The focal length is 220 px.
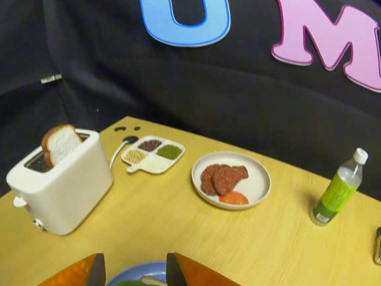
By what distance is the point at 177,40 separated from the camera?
63.6 cm

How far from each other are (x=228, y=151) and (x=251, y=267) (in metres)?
0.36

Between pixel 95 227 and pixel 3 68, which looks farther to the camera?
pixel 3 68

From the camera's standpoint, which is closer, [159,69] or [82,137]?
[82,137]

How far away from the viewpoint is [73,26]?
767mm

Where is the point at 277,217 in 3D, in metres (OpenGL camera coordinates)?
(0.213, -0.185, -0.458)

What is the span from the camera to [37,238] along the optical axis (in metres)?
0.35

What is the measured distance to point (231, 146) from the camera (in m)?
0.71

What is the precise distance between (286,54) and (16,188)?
725 millimetres

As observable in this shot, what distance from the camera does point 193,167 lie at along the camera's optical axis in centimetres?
55.7

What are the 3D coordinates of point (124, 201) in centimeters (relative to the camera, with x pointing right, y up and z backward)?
(-15.1, -15.7, -47.7)

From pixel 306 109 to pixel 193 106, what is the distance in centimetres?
38.3

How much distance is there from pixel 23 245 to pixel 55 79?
879 mm

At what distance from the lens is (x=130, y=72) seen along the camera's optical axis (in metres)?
0.80

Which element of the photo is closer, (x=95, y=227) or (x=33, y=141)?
(x=95, y=227)

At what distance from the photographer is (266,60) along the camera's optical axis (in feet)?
1.82

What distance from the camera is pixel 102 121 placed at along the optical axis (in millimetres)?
1036
